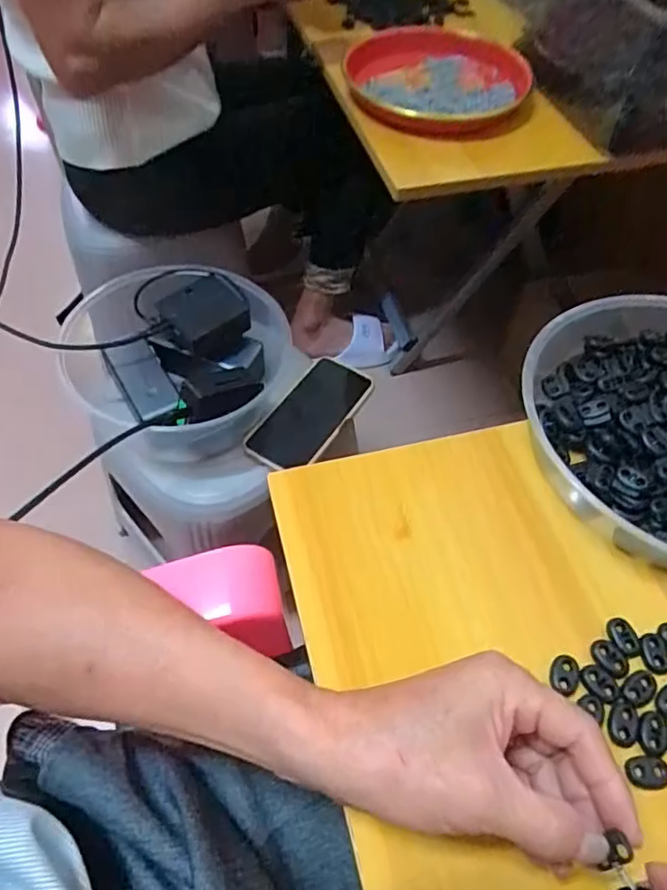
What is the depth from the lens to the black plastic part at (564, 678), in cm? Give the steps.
Edge pixels: (565, 655), (566, 697)
Real size parallel to the image plane ≈ 2.3 cm
Size in pixels = √((566 - 565)² + (697 - 655)²) = 42 px
Focal length ≈ 600 px
Depth = focal length × real size / size in pixels = 600 × 2.3 / 42 = 32.9 cm
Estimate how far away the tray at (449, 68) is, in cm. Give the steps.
Edge pixels: (344, 71), (532, 77)
Real size parallel to the image plane ≈ 24.1 cm
Size in pixels = √((532 - 344)² + (77 - 71)²) = 188 px
Depth = focal length × real size / size in pixels = 600 × 24.1 / 188 = 76.9 cm
